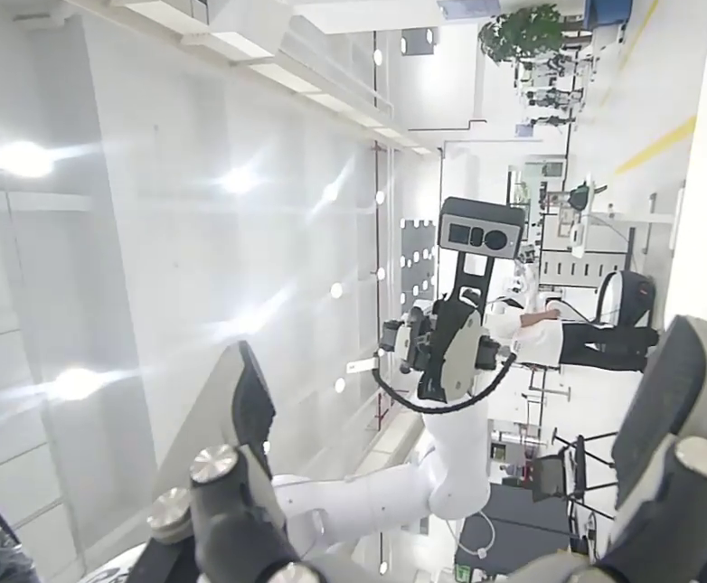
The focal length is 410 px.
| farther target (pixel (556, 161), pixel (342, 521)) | pixel (556, 161) |
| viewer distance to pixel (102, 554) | 422 centimetres |
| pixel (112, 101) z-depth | 409 centimetres |
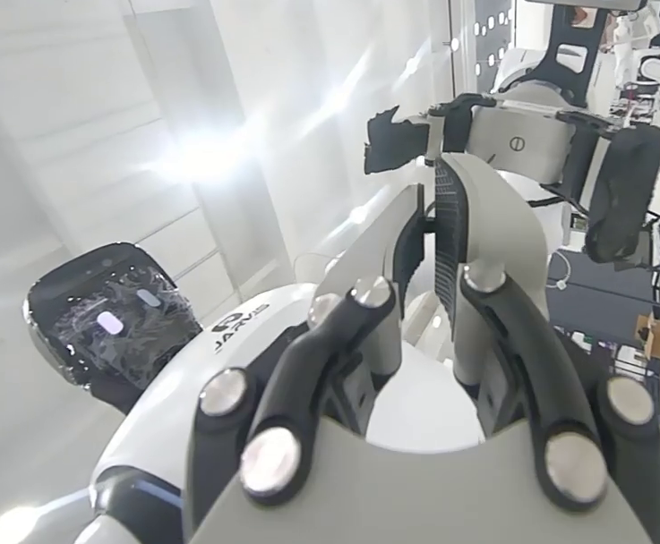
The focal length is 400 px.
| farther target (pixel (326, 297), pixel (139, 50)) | pixel (139, 50) |
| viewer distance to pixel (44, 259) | 365 centimetres |
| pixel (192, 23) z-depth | 362 centimetres |
